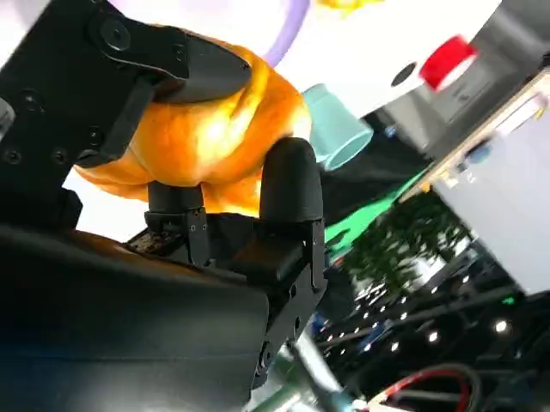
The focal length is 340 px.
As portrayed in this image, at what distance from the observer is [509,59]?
1.712 m

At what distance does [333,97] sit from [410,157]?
0.745 m

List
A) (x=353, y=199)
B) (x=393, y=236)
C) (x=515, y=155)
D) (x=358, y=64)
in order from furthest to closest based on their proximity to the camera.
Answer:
(x=393, y=236), (x=515, y=155), (x=353, y=199), (x=358, y=64)

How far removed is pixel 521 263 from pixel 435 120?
1.251 metres

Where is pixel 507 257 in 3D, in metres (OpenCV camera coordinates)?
(1.672, 0.351, 2.400)

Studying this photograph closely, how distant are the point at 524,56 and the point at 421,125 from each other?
0.578 m

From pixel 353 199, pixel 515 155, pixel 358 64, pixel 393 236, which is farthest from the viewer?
pixel 393 236

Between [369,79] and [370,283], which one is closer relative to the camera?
[369,79]

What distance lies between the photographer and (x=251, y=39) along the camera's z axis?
29.1cm

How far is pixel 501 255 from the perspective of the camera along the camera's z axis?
2.430m

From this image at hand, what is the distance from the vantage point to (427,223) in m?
3.774

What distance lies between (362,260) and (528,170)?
250.2cm

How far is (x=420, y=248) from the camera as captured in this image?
3899mm

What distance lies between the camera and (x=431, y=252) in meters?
3.858

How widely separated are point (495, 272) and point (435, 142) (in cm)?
202.4

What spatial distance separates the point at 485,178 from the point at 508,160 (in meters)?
0.198

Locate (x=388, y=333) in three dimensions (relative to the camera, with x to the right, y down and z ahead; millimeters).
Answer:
(1333, 1472, 3960)

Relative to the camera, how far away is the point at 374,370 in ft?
12.795

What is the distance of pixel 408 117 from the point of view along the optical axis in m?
2.071

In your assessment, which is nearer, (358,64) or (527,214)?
(358,64)

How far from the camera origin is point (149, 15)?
0.224 metres

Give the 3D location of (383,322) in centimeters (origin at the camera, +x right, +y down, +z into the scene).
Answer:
(131.3, 137.1, 405.7)

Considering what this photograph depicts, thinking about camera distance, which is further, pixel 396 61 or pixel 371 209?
pixel 371 209
